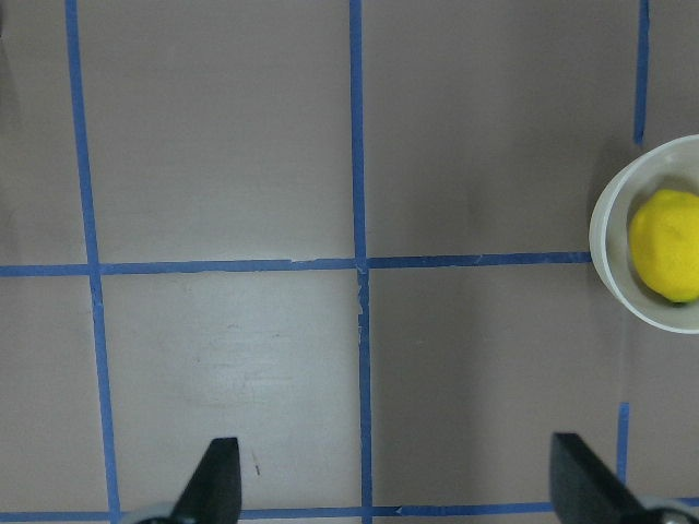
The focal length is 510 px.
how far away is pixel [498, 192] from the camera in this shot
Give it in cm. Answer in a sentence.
It's about 44.4 cm away.

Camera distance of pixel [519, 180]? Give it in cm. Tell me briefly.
44.2 cm, roughly.

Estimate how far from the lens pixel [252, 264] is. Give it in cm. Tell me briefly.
45.2 cm.

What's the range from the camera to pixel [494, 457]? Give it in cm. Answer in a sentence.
I'd estimate 47.5 cm.

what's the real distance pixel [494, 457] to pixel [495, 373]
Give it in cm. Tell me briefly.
approx 8.2 cm

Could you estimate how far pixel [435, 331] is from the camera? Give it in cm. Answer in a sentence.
It's 46.0 cm away.

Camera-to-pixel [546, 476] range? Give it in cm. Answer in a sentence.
Pixel [546, 476] sits about 47.8 cm away.

